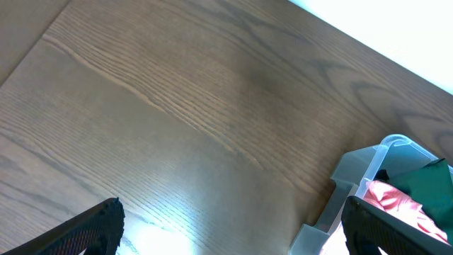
Is the pink garment at pixel x=384, y=195 still farther away than 8 centimetres along the line the tool tip is pointing?
A. No
B. Yes
-> B
Which way to the green garment at pixel x=425, y=183 from the tool tip, left or right?
A. left
B. right
-> B
Which way is the pink garment at pixel x=384, y=195, left or right of the gripper jaws?
A. left
B. right
-> B
If the end effector travels 9 centimetres straight along where it's pointed, does it stop short of the green garment at pixel x=425, y=183?
A. Yes
B. No
-> A
